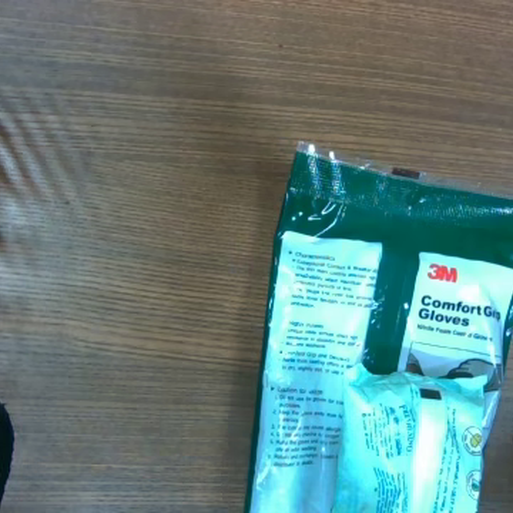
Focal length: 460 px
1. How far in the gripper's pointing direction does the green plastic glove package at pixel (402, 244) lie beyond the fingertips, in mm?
Roughly 143 mm.
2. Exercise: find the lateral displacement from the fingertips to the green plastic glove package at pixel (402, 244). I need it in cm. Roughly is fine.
Right: 6 cm.
